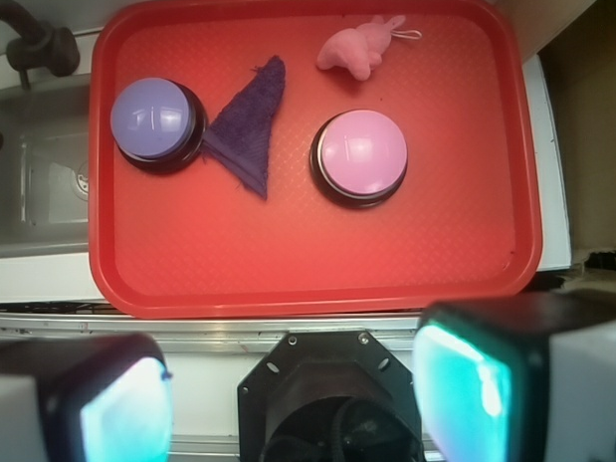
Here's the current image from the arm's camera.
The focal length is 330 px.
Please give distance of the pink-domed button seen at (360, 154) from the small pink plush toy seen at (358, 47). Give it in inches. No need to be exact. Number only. 4
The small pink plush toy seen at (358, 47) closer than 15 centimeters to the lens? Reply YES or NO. NO.
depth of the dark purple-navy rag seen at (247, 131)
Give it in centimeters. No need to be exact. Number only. 29
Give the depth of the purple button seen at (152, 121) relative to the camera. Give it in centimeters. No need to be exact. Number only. 28
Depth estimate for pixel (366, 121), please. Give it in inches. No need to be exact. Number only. 11
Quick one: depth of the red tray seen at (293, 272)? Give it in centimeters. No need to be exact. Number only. 30
